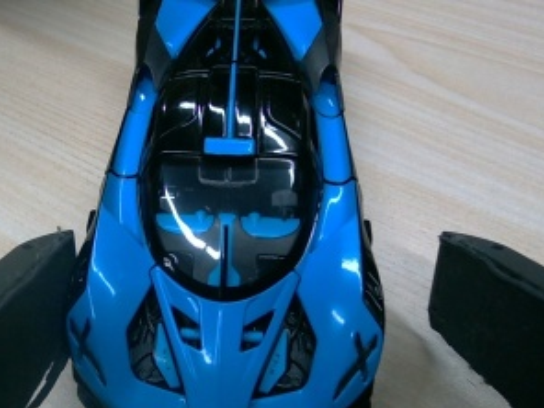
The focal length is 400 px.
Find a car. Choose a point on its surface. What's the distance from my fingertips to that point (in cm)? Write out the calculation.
Where the fingertips would meet: at (251, 243), depth ≈ 11.2 cm
Car: at (226, 315), depth ≈ 8.3 cm
Forward = object depth - fingertip depth = 8.3 - 11.2 = -2.9 cm
Right of the fingertips ≈ -0.7 cm
Down from the fingertips ≈ 1.3 cm
Total distance = √(forward² + right² + down²) = √((-2.9)² + (-0.7)² + 1.3²) = 3.3 cm
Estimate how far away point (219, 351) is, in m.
0.080
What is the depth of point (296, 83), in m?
0.108
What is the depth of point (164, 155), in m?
0.096
